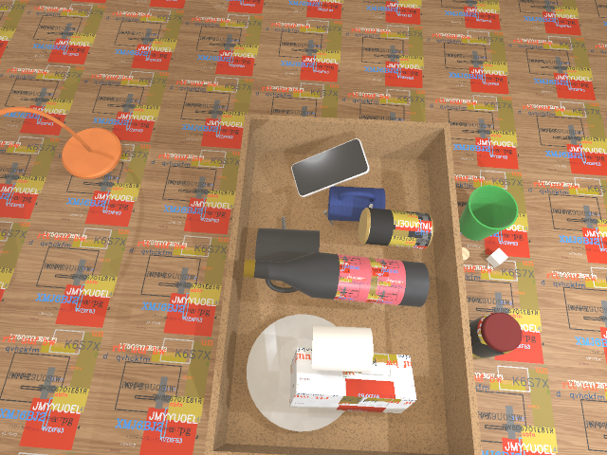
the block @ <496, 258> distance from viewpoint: 32.7 inches
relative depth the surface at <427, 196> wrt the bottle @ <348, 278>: 8.8 inches
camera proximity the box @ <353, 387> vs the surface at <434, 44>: the box @ <353, 387>
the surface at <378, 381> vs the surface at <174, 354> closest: the surface at <378, 381>
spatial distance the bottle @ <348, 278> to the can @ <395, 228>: 5.4 inches
